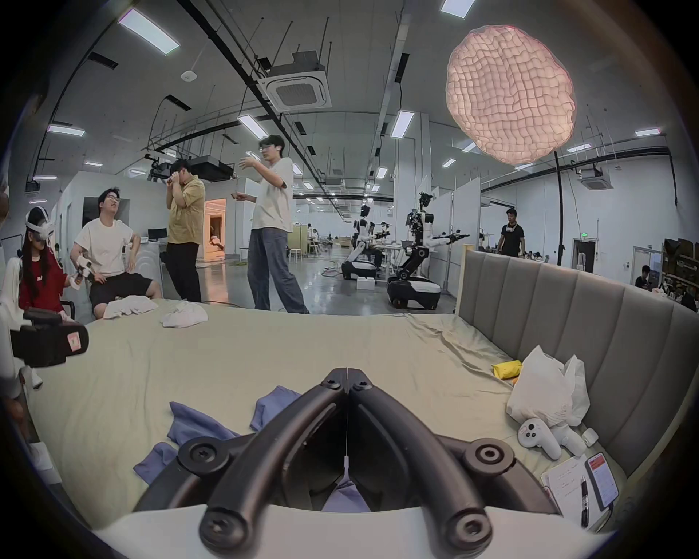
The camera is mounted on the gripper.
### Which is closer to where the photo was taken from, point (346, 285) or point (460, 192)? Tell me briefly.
Point (460, 192), I think.

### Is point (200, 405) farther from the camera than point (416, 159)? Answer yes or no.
no

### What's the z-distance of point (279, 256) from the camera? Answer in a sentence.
The depth is 5.6 ft.

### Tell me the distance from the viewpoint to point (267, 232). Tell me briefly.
Around 5.4 ft.

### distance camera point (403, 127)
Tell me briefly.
Maybe 11.7 ft.

